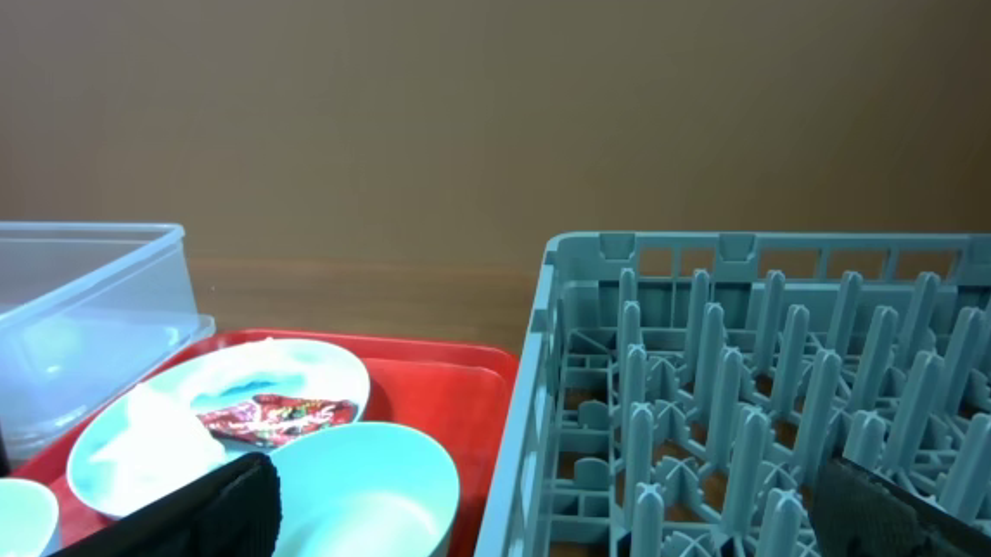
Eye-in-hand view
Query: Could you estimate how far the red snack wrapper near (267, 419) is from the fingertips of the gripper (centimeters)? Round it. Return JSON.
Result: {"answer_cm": 36}
